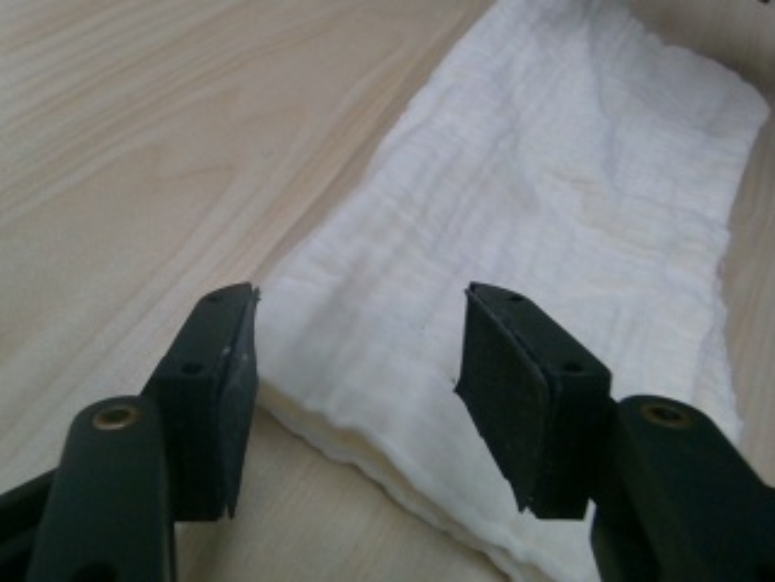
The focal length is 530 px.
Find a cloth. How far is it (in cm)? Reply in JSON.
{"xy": [546, 229], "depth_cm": 19.3}
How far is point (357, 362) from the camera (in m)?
0.138
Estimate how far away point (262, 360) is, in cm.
12.5
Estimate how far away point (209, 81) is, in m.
0.190
